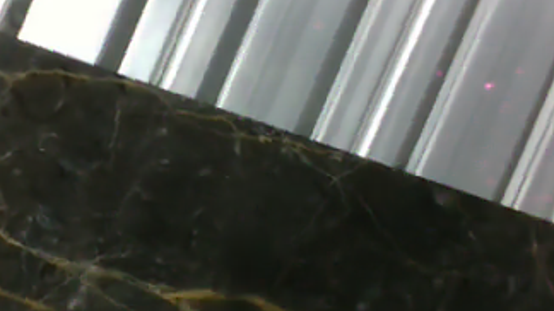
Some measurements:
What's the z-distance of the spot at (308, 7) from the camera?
31.4 centimetres.
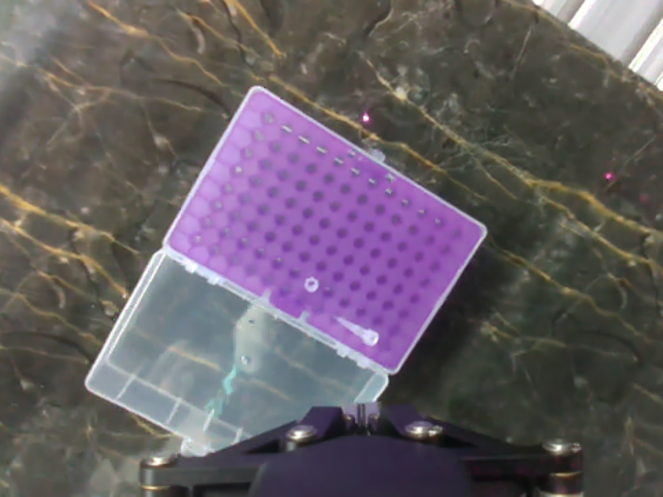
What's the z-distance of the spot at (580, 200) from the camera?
32.4 centimetres.
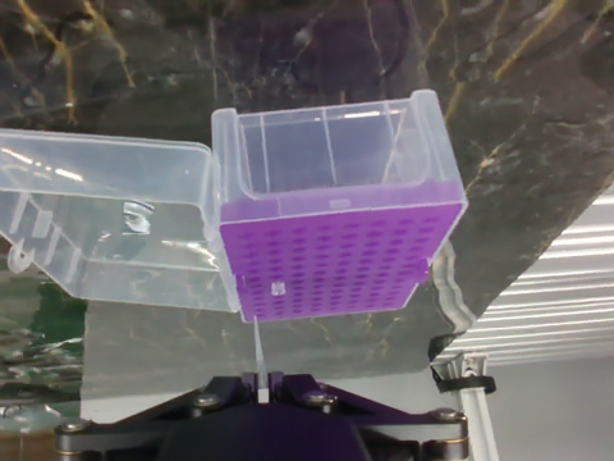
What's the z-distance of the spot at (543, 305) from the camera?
51.2 centimetres.
